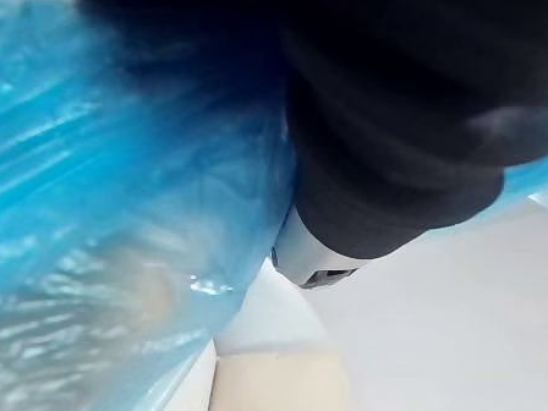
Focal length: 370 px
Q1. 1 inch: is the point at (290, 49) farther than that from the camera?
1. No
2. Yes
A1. 2.

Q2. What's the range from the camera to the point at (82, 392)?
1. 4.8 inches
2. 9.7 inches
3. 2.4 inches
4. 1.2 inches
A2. 1.

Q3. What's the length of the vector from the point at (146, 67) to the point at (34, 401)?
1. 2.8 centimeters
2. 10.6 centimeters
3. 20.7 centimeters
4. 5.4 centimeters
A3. 2.

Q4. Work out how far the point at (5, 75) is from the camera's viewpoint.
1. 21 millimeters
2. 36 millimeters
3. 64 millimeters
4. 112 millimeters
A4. 4.

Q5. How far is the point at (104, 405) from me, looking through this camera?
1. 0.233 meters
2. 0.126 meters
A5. 2.

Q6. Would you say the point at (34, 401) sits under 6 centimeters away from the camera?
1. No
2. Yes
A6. 1.

